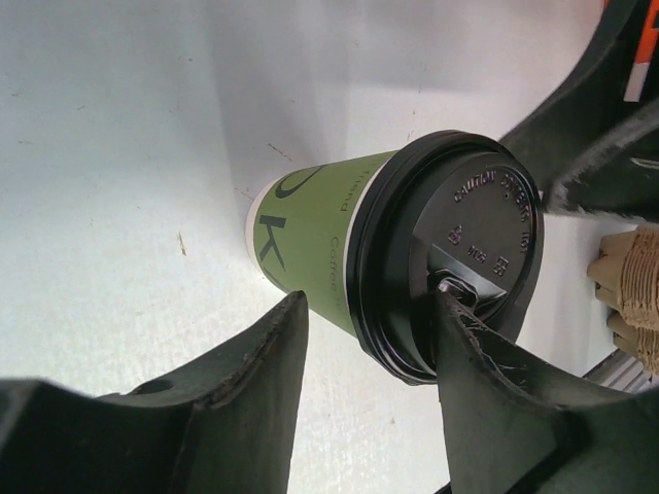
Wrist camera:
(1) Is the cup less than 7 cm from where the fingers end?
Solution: yes
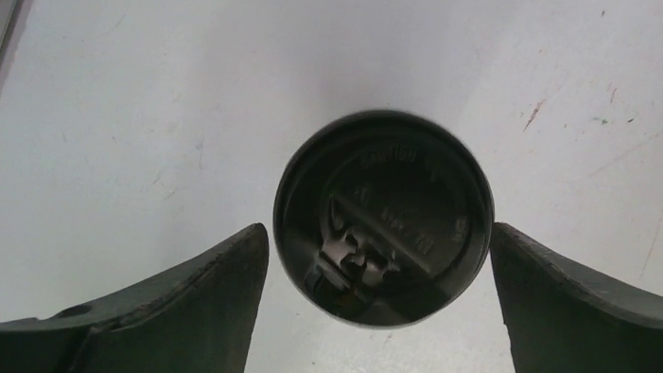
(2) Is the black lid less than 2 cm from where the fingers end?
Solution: yes
